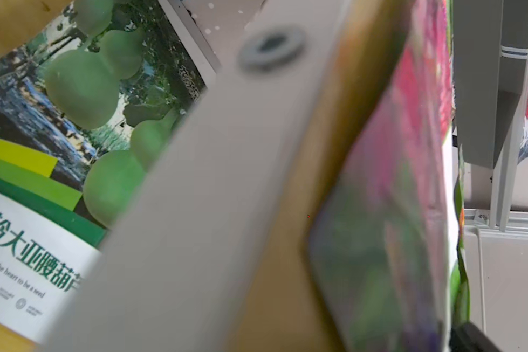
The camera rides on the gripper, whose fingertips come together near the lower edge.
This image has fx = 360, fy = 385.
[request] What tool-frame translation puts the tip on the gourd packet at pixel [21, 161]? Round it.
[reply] Left 5 inches, up 0 inches and forward 3 inches.
